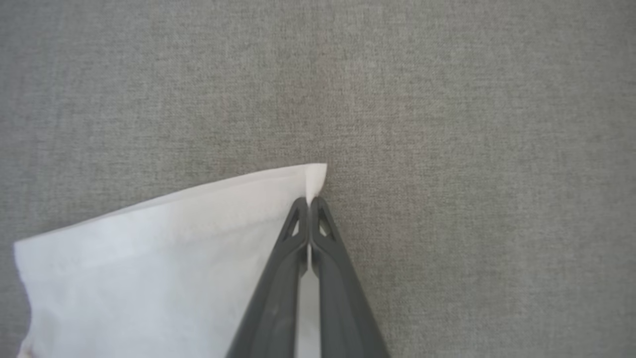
Checking: how far is the white sleeve at (149, 248) from my camera right now? Round it.
=> roughly 10 centimeters
I'd like the distance from the camera to point (429, 256). Round it.
=> roughly 10 centimeters
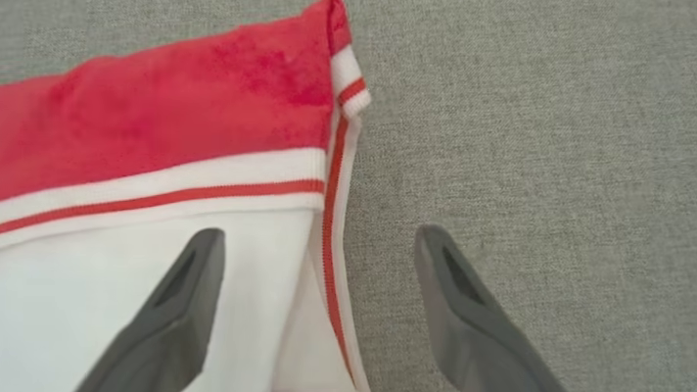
Checking: how far is the garment at (5, 134) from my camera right now? Round it.
=> roughly 15 centimeters
I'd like the distance from the camera to point (563, 109). Round it.
=> roughly 18 centimeters
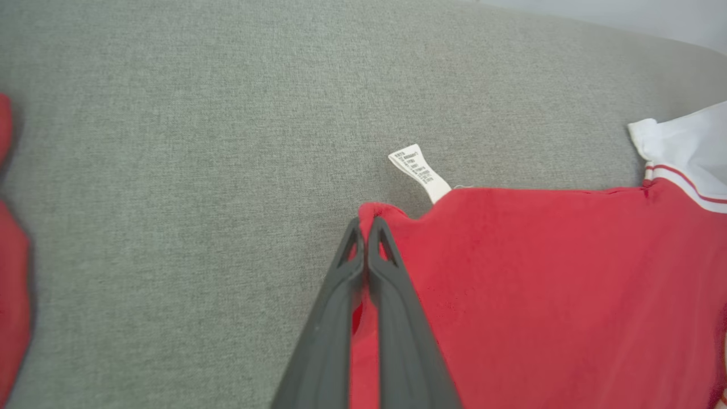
Checking: how far is the white care label at (419, 172) from my camera right now? Round it.
=> roughly 16 centimeters
I'd like the distance from the camera to point (226, 66). Round it.
=> roughly 17 centimeters
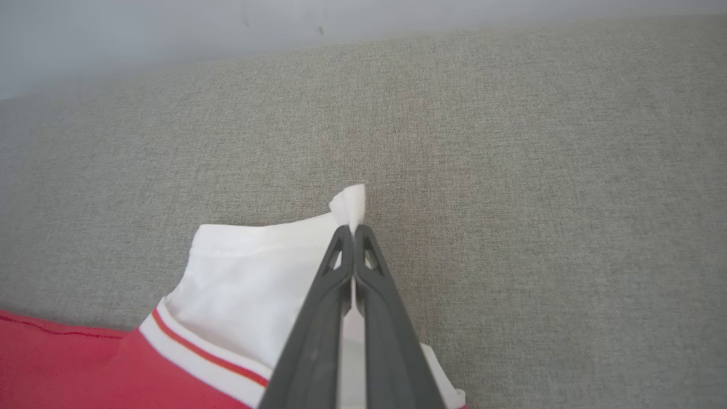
Checking: how far is the white sleeve at (255, 279) from my camera right now? Round it.
=> roughly 15 centimeters
I'd like the distance from the camera to point (260, 45). Round it.
=> roughly 38 centimeters
